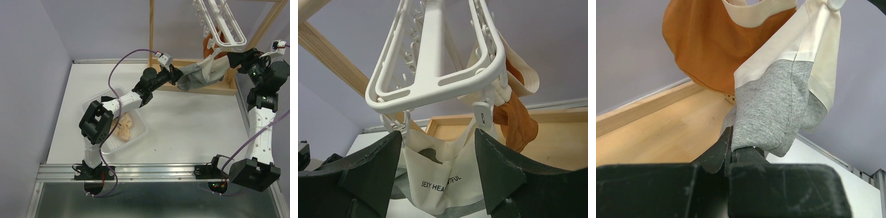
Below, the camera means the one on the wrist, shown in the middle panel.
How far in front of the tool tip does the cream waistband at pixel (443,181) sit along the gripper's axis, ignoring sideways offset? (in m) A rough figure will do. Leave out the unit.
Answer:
0.01
